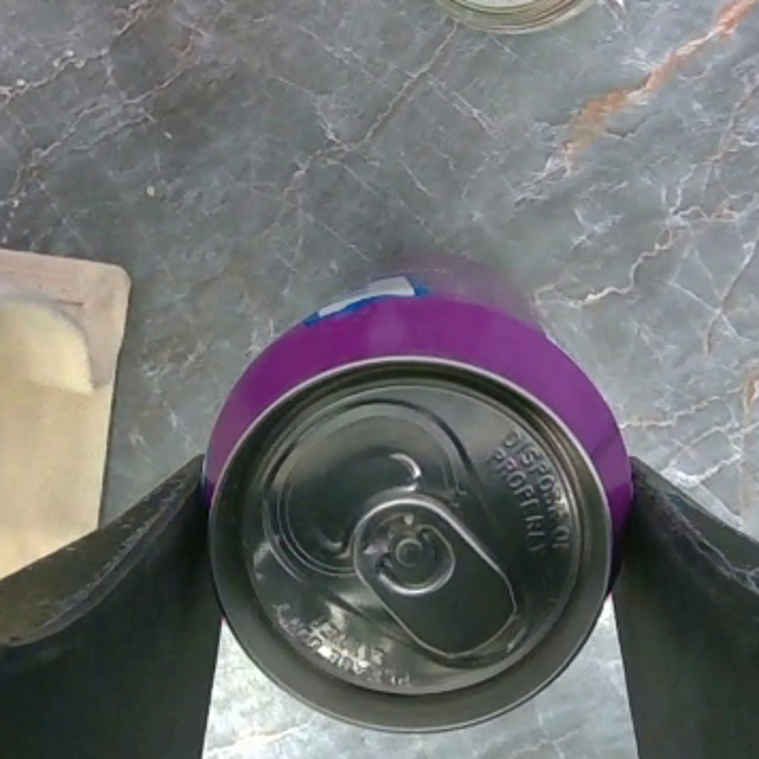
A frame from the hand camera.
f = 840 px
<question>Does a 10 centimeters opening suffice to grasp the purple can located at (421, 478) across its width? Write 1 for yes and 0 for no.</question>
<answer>1</answer>
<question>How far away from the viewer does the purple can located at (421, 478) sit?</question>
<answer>It's roughly 110 millimeters from the lens.</answer>
